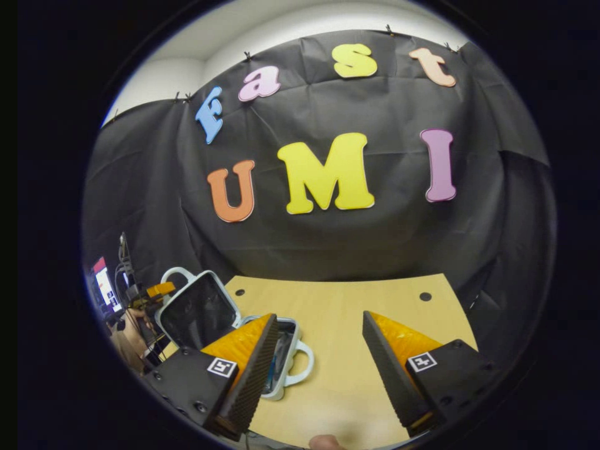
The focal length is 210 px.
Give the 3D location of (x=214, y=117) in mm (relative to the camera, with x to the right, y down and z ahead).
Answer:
(-416, -595, 806)

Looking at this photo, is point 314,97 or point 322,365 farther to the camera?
point 314,97

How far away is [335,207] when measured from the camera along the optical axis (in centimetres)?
77.8

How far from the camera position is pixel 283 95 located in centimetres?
70.7

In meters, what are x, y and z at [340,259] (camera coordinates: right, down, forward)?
(0.176, 0.163, 0.860)

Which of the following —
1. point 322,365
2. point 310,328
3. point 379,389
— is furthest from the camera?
point 310,328

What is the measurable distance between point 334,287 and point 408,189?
541 millimetres

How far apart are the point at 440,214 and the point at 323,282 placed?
601 millimetres

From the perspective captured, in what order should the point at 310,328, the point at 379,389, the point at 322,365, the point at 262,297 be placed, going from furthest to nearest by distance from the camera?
the point at 262,297
the point at 310,328
the point at 322,365
the point at 379,389

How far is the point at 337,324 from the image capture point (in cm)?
61.0

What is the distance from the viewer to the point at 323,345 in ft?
1.729

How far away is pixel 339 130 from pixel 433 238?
2.006 ft

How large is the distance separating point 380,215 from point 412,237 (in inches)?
7.12

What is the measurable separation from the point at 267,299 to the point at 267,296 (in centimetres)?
2.5

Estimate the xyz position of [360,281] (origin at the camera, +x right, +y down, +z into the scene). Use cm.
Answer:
(26.4, 27.4, 83.2)

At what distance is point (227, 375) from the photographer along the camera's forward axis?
0.203 ft

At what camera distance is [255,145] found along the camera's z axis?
2.686ft

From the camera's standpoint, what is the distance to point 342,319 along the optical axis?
2.068ft

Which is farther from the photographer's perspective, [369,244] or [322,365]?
[369,244]

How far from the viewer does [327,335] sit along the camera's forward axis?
0.570 meters

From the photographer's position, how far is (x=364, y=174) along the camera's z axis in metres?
0.709

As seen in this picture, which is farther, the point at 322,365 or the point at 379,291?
the point at 379,291

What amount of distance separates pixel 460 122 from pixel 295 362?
115.8cm
